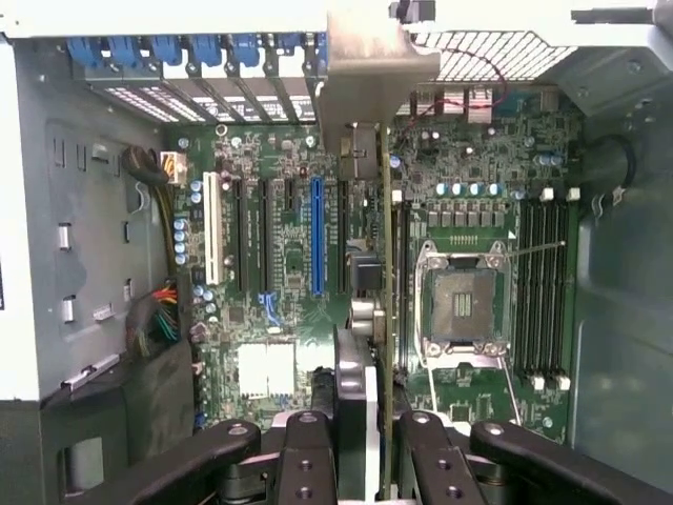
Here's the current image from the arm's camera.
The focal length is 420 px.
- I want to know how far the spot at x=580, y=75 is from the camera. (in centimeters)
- 24.5 cm
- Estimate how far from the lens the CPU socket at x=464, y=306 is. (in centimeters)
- 33.1 cm
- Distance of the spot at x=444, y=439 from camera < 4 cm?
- No
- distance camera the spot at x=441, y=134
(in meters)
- 0.320 m
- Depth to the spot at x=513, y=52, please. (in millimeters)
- 223 mm
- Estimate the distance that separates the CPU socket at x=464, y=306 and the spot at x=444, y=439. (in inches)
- 9.8 in
